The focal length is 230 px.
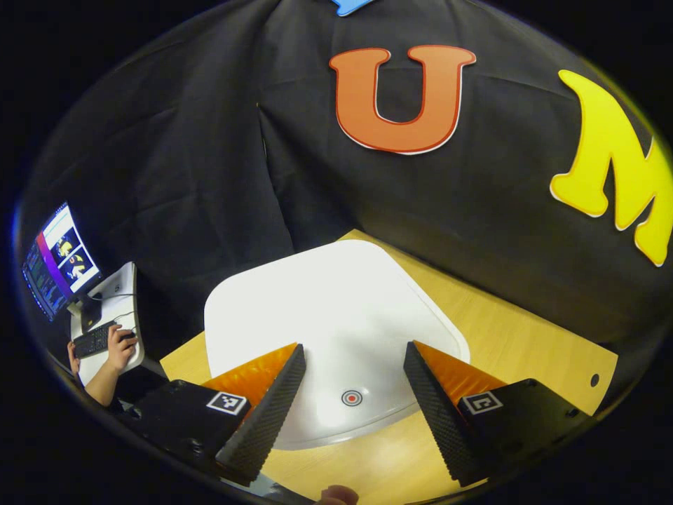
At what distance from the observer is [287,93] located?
43.9cm

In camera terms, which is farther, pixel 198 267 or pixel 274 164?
pixel 198 267

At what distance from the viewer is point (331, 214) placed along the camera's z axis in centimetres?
66.1

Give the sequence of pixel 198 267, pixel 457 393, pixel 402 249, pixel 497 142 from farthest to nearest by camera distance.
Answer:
1. pixel 198 267
2. pixel 402 249
3. pixel 497 142
4. pixel 457 393

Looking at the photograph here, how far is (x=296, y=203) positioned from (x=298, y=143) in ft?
0.737

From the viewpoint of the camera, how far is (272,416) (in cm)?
7.7

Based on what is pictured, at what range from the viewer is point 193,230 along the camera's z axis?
2.217 ft

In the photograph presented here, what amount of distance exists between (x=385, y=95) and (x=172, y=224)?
76.3cm

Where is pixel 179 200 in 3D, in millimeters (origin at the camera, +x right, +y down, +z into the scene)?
(-532, -199, 601)

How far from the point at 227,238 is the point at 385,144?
635 mm

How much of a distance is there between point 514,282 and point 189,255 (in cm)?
98.6

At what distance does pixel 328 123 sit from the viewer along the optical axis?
1.410 feet

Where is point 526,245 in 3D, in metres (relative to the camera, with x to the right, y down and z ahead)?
(0.325, -0.017, 0.283)

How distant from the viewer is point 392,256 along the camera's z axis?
58.8cm

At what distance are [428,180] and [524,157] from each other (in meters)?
0.183

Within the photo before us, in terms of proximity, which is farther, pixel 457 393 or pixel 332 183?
pixel 332 183

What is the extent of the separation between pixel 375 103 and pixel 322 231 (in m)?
0.479

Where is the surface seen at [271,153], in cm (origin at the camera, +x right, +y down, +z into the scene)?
(-20.5, -34.0, 60.8)

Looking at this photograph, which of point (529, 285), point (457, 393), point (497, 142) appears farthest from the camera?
point (529, 285)

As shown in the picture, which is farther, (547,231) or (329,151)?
(329,151)

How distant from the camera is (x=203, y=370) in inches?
14.24

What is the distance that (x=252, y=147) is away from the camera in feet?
1.990

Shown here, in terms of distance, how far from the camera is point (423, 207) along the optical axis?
0.403 metres
